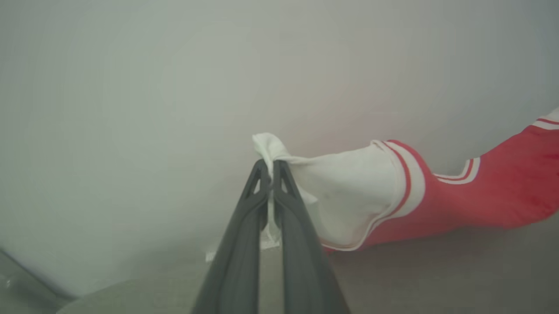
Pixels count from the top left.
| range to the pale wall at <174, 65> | 30.7 cm |
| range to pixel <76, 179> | 37.7 cm |
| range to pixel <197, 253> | 48.6 cm |
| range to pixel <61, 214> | 41.0 cm |
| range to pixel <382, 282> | 23.8 cm |
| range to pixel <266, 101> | 34.3 cm |
